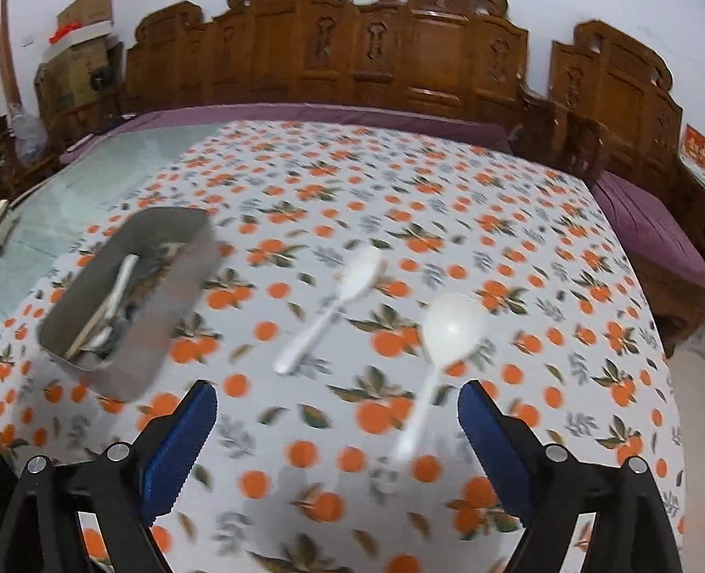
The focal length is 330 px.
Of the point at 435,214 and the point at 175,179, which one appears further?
the point at 175,179

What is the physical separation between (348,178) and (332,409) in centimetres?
35.2

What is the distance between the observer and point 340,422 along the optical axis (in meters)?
0.220

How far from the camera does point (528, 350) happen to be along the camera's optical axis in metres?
0.266

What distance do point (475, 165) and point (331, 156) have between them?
25.9cm

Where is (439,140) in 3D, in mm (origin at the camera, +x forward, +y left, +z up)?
(616, -184, 306)

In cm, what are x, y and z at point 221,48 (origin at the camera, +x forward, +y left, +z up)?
(115.1, 60.6, 114.4)

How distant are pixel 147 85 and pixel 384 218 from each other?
1837mm

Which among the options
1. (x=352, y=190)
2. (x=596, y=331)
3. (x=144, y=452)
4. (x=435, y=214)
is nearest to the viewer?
(x=144, y=452)

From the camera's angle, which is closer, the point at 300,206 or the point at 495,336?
the point at 495,336

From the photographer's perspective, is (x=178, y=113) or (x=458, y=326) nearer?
(x=458, y=326)

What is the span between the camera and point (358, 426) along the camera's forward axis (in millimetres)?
218

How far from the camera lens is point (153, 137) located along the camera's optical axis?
2.263 feet

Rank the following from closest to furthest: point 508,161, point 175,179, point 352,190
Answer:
1. point 352,190
2. point 175,179
3. point 508,161

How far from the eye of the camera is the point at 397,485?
0.615 feet

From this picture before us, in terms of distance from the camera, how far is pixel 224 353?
257mm

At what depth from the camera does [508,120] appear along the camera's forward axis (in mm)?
1029

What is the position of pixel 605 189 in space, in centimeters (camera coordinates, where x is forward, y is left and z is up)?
(73.5, -77.4, 30.0)

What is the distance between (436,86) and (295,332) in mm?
1183

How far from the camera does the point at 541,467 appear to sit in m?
0.063

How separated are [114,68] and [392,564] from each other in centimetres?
241.3

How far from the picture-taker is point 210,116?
3.733 feet

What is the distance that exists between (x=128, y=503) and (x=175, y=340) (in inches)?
9.60
